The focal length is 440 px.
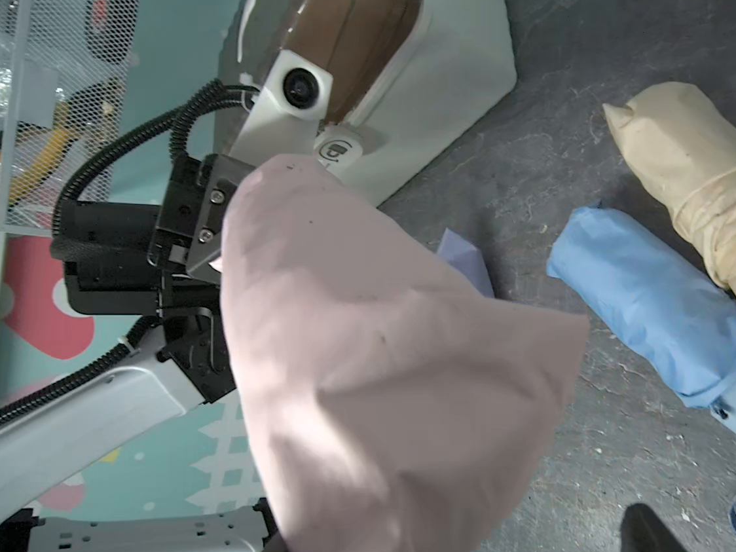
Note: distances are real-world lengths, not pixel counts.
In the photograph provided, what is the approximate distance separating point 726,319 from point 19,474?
1.558 ft

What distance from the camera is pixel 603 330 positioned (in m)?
0.33

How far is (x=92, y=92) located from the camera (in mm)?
533

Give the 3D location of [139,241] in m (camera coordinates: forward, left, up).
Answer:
(0.329, 0.144, 0.019)

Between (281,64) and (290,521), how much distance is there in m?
0.27

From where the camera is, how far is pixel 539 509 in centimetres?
35.7

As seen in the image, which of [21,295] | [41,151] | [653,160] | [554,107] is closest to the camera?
[653,160]

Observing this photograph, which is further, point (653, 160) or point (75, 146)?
point (75, 146)

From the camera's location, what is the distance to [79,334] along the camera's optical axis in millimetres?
696

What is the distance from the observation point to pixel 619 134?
290 mm

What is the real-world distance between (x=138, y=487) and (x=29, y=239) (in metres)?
0.37

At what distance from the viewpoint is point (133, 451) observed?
2.461 feet

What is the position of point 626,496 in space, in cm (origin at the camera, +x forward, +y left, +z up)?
(29.1, -19.4, -15.6)

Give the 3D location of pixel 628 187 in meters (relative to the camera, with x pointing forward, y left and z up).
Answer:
(0.328, -0.213, 0.068)

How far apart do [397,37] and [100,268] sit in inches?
11.07

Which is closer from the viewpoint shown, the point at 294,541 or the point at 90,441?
the point at 294,541

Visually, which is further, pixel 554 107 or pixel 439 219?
pixel 439 219

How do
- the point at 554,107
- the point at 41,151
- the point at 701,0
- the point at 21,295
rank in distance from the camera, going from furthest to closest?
1. the point at 21,295
2. the point at 41,151
3. the point at 554,107
4. the point at 701,0

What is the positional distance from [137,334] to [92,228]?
9.4 cm

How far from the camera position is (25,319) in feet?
2.19

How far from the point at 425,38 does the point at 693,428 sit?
0.36 metres

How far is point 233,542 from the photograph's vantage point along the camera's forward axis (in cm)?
46.6

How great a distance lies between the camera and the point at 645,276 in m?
0.26
